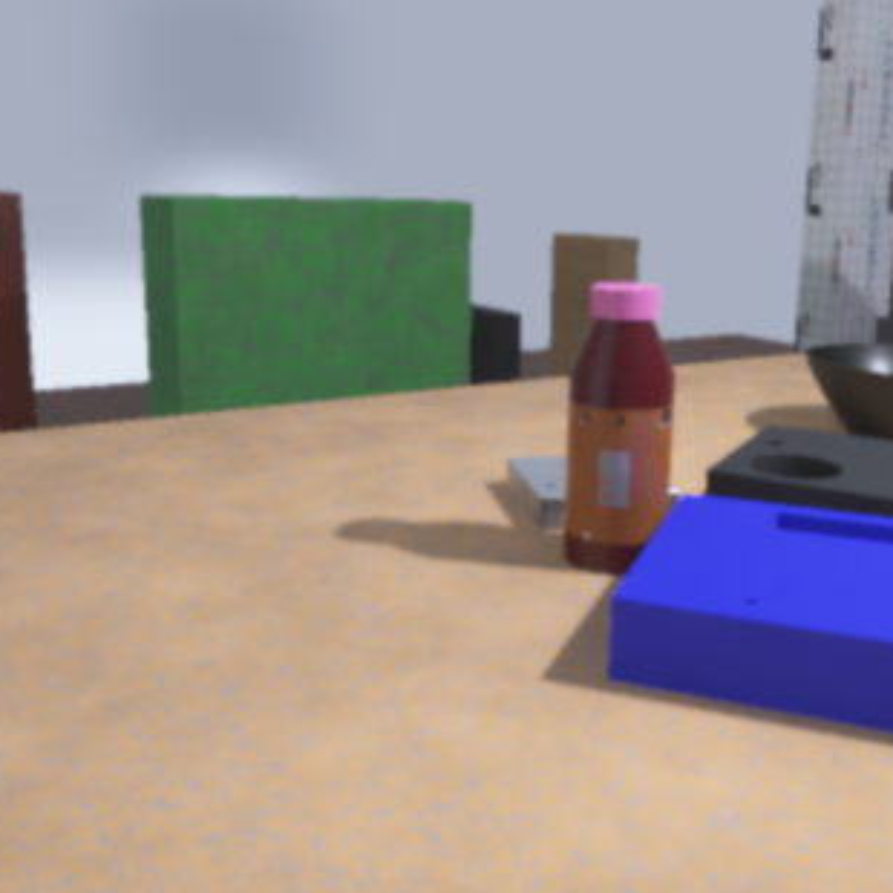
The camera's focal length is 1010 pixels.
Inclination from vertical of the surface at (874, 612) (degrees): 90 degrees
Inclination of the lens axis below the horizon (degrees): 15 degrees
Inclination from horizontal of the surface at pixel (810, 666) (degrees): 90 degrees
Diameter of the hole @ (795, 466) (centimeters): 4.6 centimetres
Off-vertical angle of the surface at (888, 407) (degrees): 32 degrees
